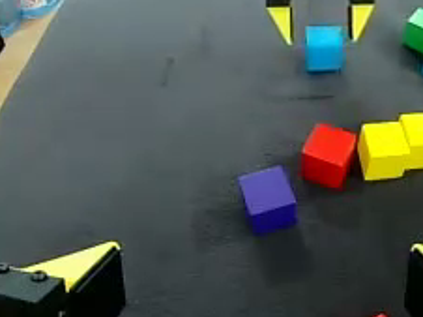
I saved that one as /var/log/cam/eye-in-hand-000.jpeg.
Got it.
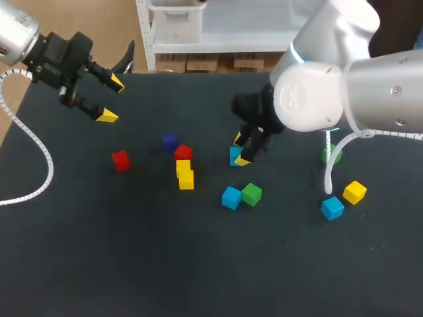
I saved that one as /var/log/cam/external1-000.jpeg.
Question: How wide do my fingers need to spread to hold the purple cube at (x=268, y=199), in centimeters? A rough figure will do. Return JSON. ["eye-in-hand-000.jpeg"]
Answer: {"result_cm": 3}

